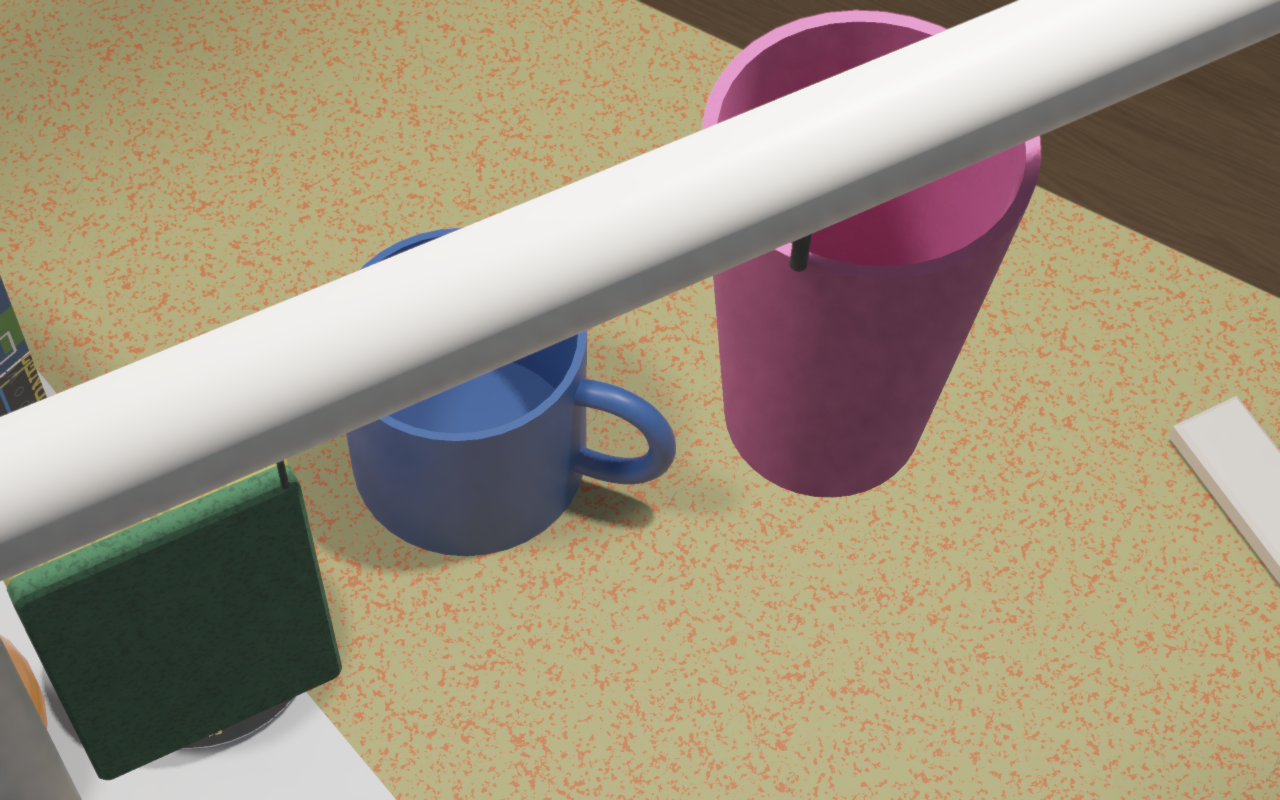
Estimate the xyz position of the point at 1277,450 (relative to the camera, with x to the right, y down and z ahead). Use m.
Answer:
(0.242, 0.019, 0.855)

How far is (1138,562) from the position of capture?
33.18 inches

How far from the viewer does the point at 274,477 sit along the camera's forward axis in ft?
1.367

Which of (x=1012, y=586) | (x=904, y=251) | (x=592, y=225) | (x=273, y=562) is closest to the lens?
(x=592, y=225)

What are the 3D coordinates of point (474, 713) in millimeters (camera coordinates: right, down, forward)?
(-59, 112, 804)

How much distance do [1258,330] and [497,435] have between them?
0.326 meters

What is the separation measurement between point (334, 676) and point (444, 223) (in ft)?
1.479

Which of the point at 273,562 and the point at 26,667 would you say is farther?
the point at 26,667

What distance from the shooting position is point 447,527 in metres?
0.819

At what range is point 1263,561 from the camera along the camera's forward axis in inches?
33.07

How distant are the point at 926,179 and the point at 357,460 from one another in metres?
0.436

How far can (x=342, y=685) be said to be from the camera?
2.654 feet

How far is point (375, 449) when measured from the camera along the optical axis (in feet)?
2.599

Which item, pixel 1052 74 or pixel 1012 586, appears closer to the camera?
pixel 1052 74

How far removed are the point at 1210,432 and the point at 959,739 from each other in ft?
0.525

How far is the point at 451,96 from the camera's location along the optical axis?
953 mm

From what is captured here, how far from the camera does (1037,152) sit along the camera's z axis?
1.511ft
